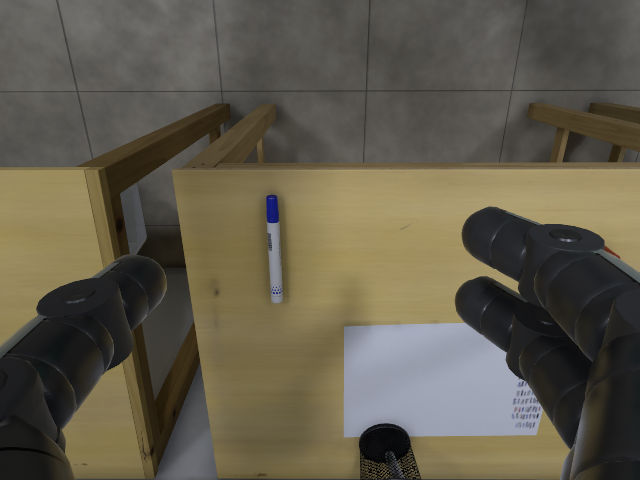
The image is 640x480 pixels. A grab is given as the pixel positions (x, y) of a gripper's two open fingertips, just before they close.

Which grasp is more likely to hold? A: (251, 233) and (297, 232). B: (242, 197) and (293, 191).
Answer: A

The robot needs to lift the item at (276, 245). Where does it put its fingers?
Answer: [[260, 249], [290, 248]]

